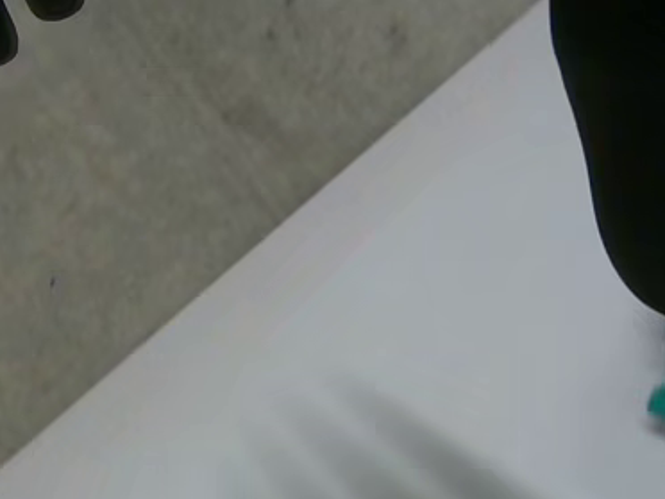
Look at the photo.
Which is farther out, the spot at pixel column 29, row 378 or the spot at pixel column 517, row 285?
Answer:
The spot at pixel column 29, row 378 is deeper.
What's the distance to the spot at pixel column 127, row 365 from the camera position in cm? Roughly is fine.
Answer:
I'd estimate 63 cm.
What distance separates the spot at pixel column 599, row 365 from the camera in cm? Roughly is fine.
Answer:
Depth: 29 cm.
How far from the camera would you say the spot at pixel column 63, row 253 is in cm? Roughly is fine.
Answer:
Somewhere near 62 cm.
